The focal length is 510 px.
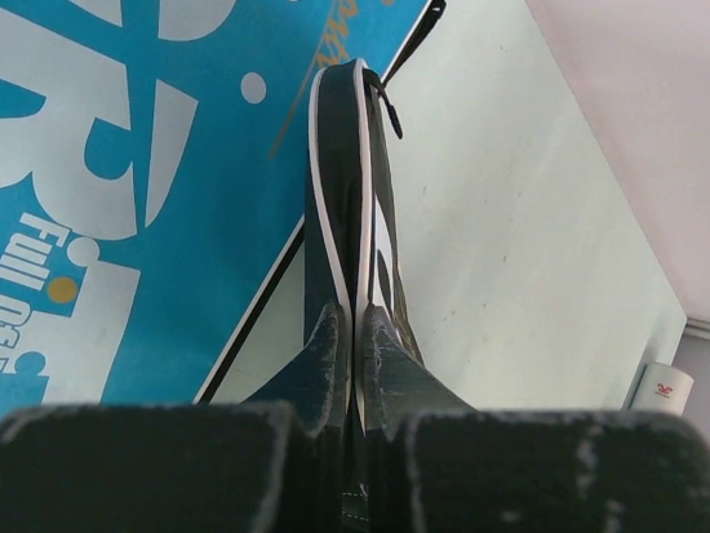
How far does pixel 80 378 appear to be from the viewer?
23.3 cm

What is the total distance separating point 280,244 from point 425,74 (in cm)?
18.7

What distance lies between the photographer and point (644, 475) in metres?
0.03

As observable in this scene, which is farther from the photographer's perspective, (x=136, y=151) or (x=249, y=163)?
(x=249, y=163)

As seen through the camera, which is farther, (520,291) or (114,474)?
(520,291)

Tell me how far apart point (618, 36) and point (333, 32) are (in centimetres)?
30.0

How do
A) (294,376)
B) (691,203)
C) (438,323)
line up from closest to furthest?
1. (294,376)
2. (438,323)
3. (691,203)

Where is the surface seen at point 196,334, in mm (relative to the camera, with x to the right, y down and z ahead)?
(-84, 36, 268)

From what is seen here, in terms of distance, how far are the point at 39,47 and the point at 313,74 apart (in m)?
0.14

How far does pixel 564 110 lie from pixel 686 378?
0.48 m

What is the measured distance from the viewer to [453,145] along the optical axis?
0.41m

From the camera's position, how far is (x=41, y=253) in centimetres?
21.7

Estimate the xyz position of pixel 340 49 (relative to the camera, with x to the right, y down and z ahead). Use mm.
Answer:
(-9, -131, 297)

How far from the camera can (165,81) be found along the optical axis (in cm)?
23.7

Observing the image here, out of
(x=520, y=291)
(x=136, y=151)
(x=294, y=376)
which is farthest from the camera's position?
(x=520, y=291)

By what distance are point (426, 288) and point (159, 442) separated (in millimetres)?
397

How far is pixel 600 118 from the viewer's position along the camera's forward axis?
0.54 metres

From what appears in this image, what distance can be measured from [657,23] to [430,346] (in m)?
0.34

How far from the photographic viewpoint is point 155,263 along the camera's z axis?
249 mm

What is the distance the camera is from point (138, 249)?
0.24 m

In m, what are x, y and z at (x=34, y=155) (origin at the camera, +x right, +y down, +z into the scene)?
(-0.135, -0.047, 0.210)

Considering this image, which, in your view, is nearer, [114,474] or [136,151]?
[114,474]

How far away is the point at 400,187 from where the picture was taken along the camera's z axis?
38.5 centimetres
